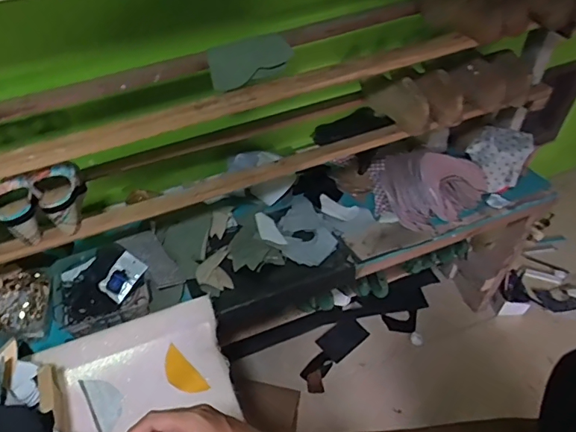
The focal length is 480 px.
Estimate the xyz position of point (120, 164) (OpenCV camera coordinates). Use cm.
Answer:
(-38.0, -11.7, 104.6)

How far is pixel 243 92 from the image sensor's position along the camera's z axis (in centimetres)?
85.2

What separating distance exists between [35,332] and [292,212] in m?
0.672

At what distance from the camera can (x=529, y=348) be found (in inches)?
65.84

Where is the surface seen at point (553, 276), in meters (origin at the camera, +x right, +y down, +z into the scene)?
(0.963, 0.219, 1.877)

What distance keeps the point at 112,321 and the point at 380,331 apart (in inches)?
41.38

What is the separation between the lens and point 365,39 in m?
1.359

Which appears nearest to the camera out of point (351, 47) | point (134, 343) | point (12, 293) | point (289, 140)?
point (134, 343)

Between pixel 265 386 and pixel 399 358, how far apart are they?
47.1 centimetres

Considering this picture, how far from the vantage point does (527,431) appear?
0.439 m

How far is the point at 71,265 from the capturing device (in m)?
1.080

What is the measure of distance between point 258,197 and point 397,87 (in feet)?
1.474

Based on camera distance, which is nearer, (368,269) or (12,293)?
(12,293)

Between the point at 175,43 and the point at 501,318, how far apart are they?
141.0cm

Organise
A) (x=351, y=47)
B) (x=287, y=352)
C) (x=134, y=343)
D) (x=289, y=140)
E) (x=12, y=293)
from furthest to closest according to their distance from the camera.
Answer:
(x=287, y=352)
(x=289, y=140)
(x=351, y=47)
(x=12, y=293)
(x=134, y=343)

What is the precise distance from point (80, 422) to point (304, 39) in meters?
0.915

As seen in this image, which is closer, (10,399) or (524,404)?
(10,399)

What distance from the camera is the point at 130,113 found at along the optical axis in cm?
104.5

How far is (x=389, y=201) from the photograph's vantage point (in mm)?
1262

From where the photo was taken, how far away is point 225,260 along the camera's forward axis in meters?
1.146

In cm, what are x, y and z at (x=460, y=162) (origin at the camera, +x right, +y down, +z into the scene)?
(44.3, -14.1, 130.0)

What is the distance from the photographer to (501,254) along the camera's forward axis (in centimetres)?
154.2

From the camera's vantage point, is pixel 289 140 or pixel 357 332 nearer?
pixel 289 140
